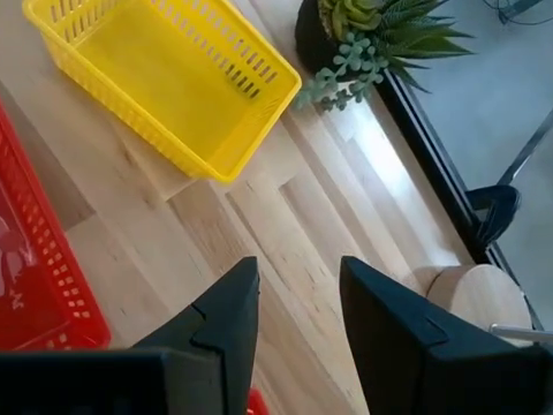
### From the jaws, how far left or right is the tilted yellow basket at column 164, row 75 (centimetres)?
Around 9.3 cm left.

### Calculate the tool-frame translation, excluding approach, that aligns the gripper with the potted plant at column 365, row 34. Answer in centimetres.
Shift 7.6 cm right and 8.4 cm up.

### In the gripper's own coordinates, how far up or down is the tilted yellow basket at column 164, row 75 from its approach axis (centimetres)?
The gripper should go 5.0 cm up.

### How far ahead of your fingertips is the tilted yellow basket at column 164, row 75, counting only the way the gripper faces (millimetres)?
Something like 221 mm.

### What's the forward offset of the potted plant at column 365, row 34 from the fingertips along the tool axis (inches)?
10.3 in in the pointing direction.

